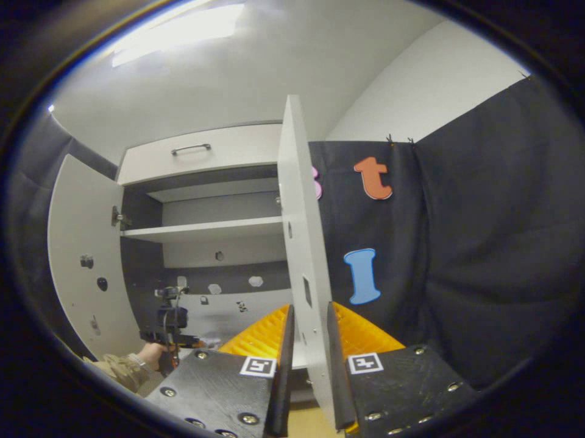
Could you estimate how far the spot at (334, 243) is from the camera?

0.818 m.

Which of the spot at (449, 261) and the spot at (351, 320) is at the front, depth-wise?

The spot at (351, 320).

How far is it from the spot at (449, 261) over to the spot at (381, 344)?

0.798 m.

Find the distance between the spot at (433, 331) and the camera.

0.597 m.

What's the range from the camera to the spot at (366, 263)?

0.759 m.

